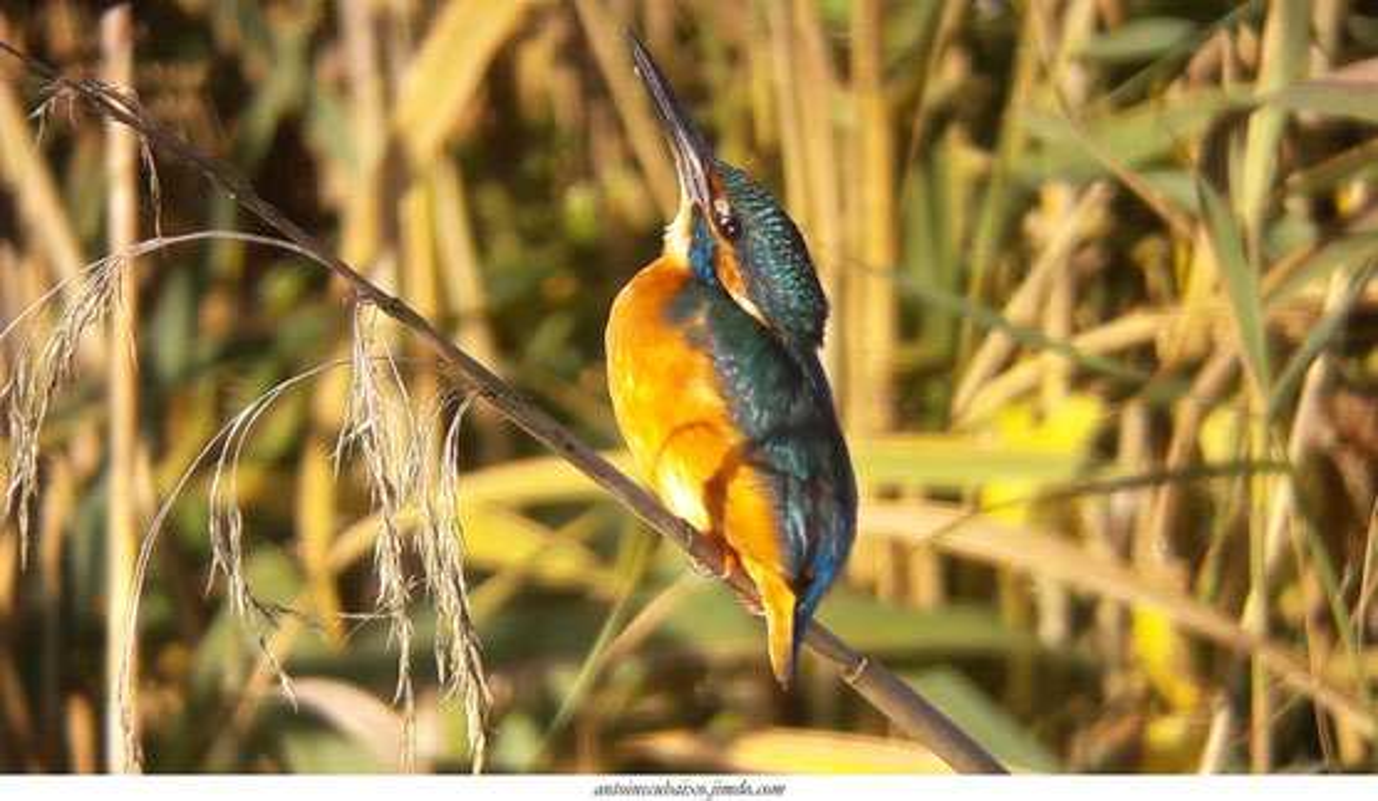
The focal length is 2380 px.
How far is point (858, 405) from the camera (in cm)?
73.2
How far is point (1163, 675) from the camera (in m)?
0.76
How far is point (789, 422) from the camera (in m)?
0.54
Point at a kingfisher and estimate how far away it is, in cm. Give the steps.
Position in the image: (737, 383)
Opposite edges: (628, 30), (786, 685)
Apparent size = √((786 - 628)² + (685 - 30)²) = 674 px
Actual size ≈ 16.0 cm
Distance = focal length × actual size / apparent size = 2380 × 16.0 / 674 = 56.5 cm
